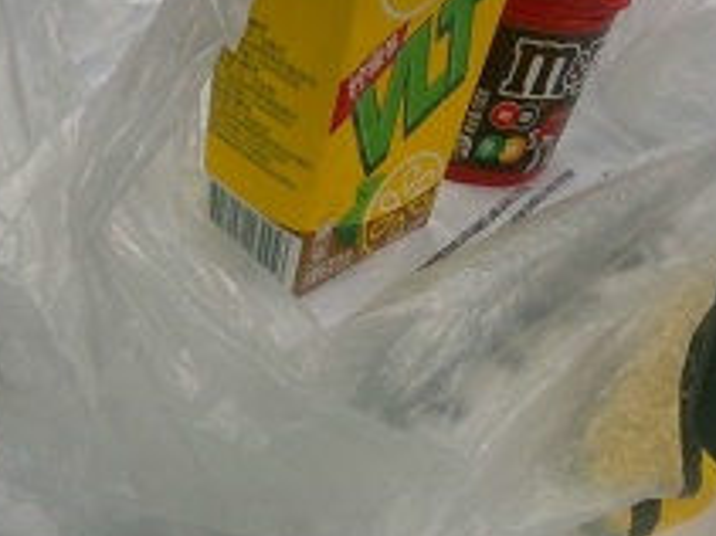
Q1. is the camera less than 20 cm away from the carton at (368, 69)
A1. Yes.

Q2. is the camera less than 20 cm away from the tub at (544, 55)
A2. No.

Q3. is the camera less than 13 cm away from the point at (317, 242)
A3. No.

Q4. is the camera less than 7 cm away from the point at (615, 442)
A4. No.

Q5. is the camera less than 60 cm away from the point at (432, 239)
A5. Yes.

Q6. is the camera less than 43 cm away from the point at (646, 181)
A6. Yes.

